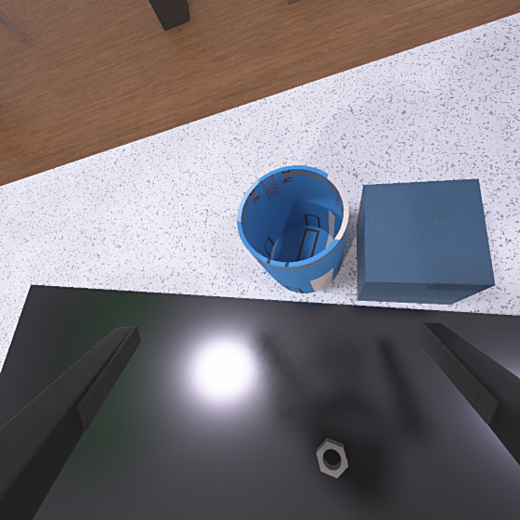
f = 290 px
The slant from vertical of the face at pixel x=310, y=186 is 0°.
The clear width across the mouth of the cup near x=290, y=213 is 43 millimeters.
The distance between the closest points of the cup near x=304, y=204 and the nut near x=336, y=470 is 73 millimeters.
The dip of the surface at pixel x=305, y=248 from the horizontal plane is 0°.
